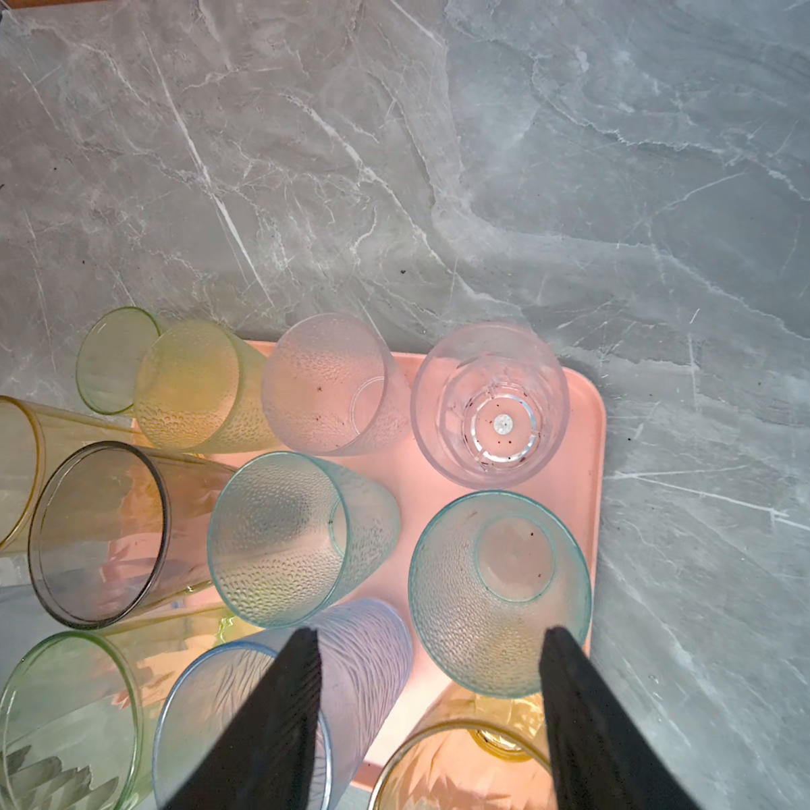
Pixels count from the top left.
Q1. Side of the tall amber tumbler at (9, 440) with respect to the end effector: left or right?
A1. left

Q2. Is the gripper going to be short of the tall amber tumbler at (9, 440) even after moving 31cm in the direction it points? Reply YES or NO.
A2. NO.

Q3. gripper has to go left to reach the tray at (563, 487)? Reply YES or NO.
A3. NO.

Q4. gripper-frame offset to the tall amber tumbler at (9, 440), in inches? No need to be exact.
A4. left 10, down 2 and forward 6

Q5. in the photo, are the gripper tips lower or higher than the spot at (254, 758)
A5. Higher.

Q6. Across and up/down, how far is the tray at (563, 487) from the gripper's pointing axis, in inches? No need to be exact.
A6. right 3 and down 4

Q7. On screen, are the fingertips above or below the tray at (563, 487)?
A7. Below.

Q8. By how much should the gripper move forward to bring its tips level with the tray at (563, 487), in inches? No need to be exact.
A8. 7

